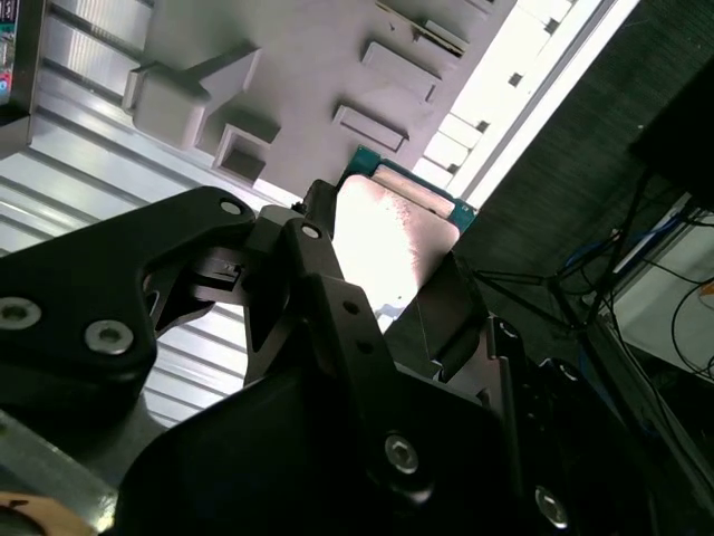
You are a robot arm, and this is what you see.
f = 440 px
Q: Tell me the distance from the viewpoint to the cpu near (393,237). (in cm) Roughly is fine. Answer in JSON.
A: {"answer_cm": 15}
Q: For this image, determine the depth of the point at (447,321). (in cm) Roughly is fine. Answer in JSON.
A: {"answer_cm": 14}
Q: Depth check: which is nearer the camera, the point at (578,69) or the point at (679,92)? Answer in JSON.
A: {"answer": "point at (578,69)"}
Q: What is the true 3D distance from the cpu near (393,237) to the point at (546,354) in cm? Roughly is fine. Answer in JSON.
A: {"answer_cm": 159}
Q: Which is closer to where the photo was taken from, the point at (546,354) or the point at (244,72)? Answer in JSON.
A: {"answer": "point at (244,72)"}
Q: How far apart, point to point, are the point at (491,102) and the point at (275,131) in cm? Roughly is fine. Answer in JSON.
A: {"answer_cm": 17}
